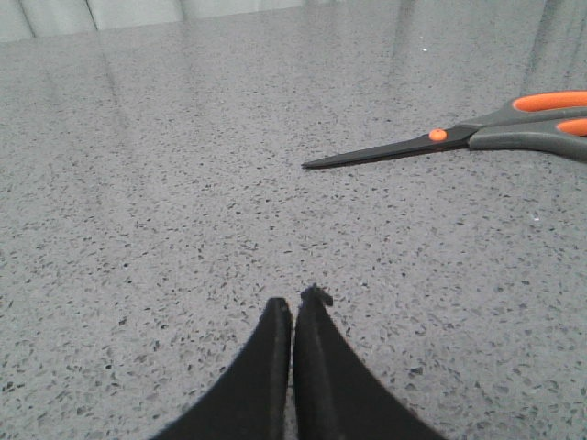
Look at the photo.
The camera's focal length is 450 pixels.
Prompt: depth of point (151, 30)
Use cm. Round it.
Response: ~52 centimeters

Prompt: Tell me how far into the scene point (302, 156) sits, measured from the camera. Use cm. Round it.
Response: ~27 centimeters

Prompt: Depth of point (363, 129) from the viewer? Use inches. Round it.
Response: ~11 inches

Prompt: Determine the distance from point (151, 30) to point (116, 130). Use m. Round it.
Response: ~0.26 meters

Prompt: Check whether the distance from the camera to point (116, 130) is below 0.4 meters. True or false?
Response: true

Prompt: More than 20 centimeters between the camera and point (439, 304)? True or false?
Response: false

